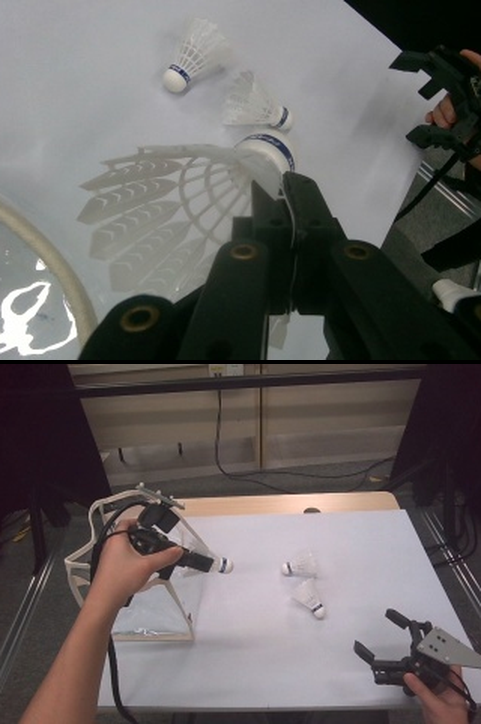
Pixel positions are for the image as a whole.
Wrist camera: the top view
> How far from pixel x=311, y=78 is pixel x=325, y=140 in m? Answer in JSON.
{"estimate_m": 0.093}
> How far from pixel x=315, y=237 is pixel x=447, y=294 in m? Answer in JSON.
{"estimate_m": 0.534}
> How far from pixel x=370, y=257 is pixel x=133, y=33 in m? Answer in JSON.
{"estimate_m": 0.384}
